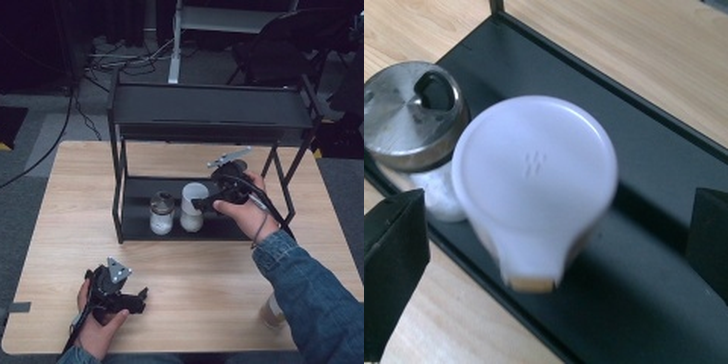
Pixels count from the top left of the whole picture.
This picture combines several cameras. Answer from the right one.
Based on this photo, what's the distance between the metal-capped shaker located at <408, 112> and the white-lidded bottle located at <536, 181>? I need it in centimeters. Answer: 7.7
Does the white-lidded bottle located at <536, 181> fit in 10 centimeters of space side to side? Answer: Yes
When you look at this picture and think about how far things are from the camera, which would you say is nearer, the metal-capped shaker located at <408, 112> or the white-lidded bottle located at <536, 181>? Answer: white-lidded bottle
